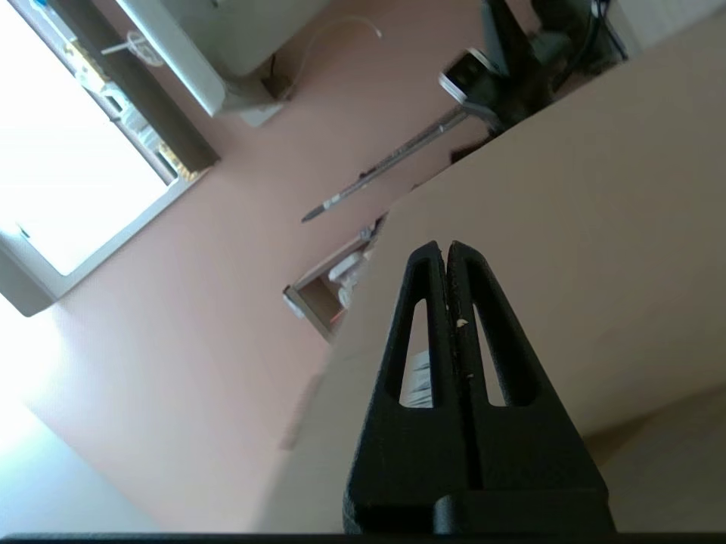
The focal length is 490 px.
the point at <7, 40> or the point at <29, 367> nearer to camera The point at <7, 40>
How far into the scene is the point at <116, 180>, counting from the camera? 5.5 feet
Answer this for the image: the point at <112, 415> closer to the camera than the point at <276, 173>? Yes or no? No
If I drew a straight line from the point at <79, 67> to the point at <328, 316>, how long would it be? 3.4 feet
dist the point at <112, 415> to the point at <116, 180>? 3.0 feet
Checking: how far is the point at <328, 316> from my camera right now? 5.5 feet
